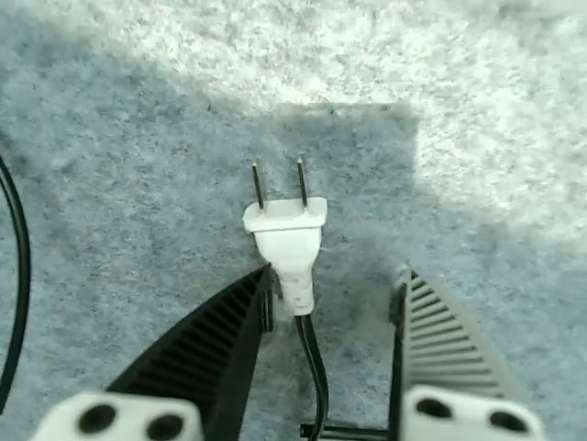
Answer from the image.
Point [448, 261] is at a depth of one hundred thirty-six millimetres.
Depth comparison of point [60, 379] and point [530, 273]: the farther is point [60, 379].
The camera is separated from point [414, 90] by one hundred eight millimetres.
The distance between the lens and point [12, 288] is one hundred fifty-nine millimetres.
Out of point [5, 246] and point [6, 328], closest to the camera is point [5, 246].
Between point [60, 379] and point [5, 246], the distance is seventy-seven millimetres.
